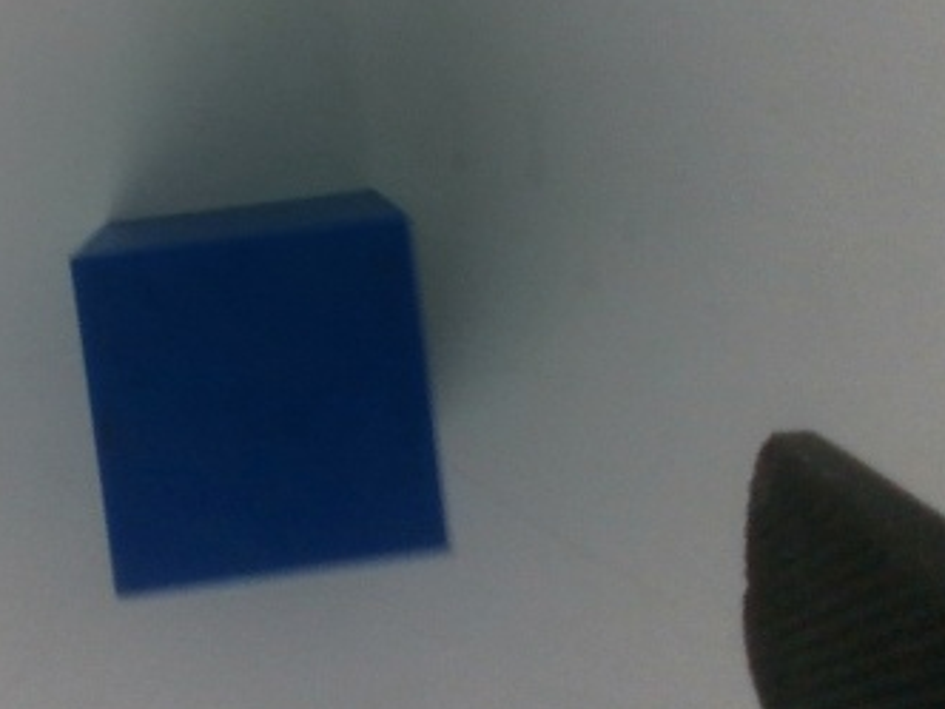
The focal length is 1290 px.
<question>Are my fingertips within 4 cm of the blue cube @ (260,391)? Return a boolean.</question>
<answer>False</answer>
